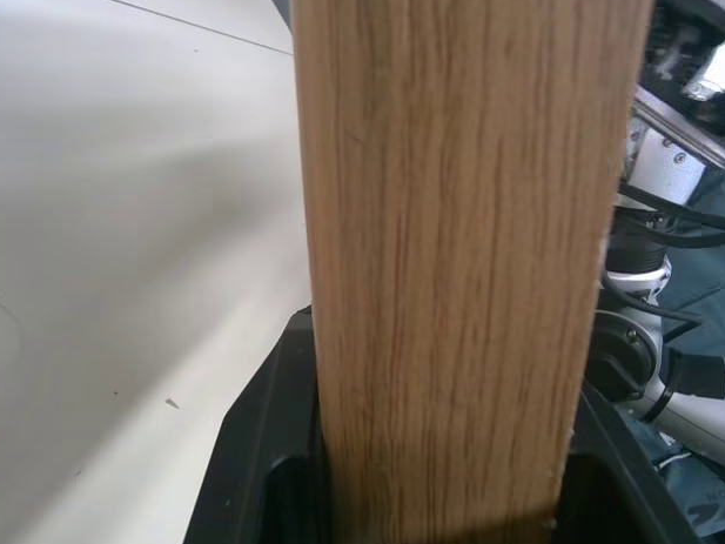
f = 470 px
Distance of the spot at x=425, y=390 relative to the spot at x=72, y=451?
Options: 0.180 m | 0.700 m | 0.355 m
Answer: 0.180 m
camera-to-spot at x=615, y=223 minus camera-to-spot at x=72, y=451?
Options: 0.050 m | 0.110 m | 0.074 m | 0.163 m
Answer: 0.074 m
From the camera's point of view, is the spot at x=615, y=441 more than 0.08 m away?
Options: Yes | No
Answer: No
How far away from the viewer does the spot at x=679, y=199 sit?
Options: 0.428 m | 0.230 m
Answer: 0.230 m
How far off is the spot at x=415, y=382 from whoever took this picture?
Options: 0.038 m | 0.058 m
Answer: 0.058 m
